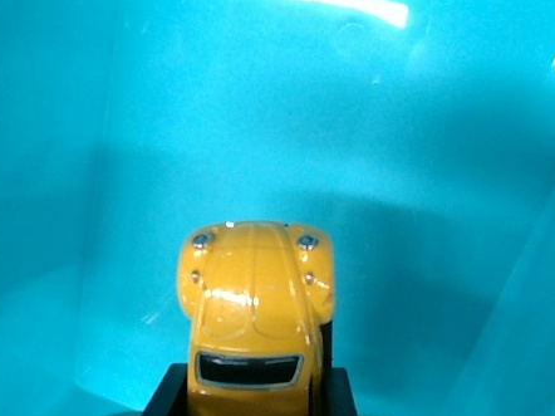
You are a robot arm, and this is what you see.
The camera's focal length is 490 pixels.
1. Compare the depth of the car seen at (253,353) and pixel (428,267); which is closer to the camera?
The car seen at (253,353).
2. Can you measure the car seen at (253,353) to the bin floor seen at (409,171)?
13.4 cm.
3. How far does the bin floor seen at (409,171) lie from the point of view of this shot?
22.9 cm.
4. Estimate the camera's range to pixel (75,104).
21.8 cm.
